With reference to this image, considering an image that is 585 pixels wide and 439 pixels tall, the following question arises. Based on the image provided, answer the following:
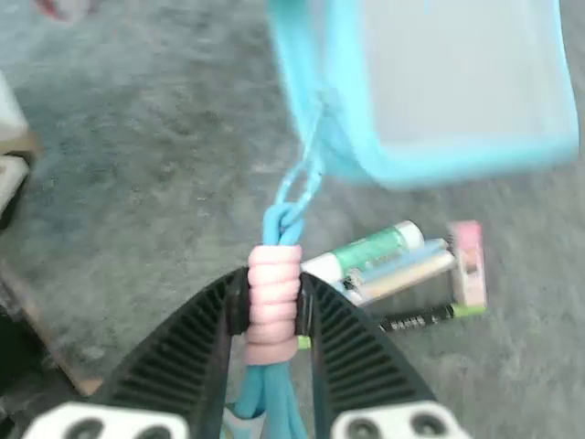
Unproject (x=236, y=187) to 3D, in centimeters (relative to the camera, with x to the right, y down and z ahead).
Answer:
(-4.2, -2.1, 26.8)

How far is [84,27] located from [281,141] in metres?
0.136

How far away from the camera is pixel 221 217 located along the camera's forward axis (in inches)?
10.55

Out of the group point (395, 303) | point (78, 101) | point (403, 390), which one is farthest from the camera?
point (395, 303)

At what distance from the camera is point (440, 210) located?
0.293 m

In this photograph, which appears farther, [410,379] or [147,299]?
[147,299]

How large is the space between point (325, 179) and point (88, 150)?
149 mm

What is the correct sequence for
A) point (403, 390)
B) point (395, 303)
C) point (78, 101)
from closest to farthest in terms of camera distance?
1. point (403, 390)
2. point (78, 101)
3. point (395, 303)

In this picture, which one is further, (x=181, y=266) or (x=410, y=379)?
(x=181, y=266)

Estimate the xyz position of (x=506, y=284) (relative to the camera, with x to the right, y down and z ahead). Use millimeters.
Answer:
(151, 48, 305)

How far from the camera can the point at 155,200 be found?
0.261 meters

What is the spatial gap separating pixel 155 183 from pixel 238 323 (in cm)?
17.0

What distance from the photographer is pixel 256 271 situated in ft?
0.424

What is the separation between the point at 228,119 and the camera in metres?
0.265

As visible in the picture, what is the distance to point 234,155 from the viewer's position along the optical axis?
267mm

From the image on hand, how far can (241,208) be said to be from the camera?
0.270 metres

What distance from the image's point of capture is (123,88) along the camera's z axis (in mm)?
254

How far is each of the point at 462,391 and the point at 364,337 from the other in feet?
0.803

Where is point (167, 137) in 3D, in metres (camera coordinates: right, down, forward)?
(-0.084, -0.052, 0.260)

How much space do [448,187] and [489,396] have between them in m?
0.158

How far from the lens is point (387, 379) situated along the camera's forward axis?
0.290 ft

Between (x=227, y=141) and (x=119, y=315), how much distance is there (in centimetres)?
13.0

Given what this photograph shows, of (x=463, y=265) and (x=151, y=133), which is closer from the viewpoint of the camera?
(x=151, y=133)
